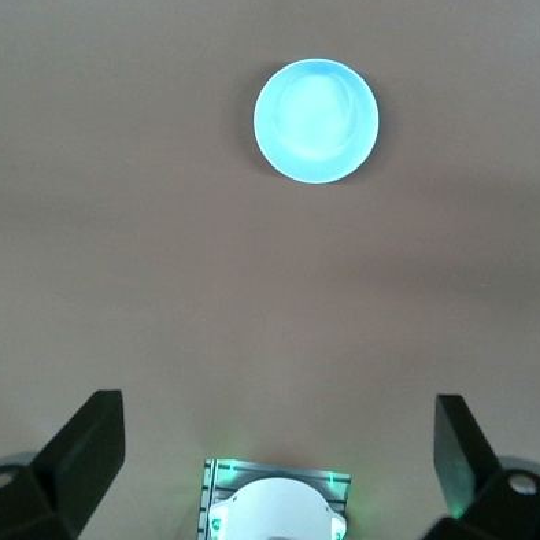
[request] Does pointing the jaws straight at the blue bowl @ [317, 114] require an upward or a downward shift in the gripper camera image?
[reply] up
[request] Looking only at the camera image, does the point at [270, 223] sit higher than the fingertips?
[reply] Yes.
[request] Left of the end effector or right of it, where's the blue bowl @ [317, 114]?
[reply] right
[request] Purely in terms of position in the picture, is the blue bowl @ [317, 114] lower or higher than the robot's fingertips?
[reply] Higher.
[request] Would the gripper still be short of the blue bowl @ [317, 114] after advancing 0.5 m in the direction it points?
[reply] No.
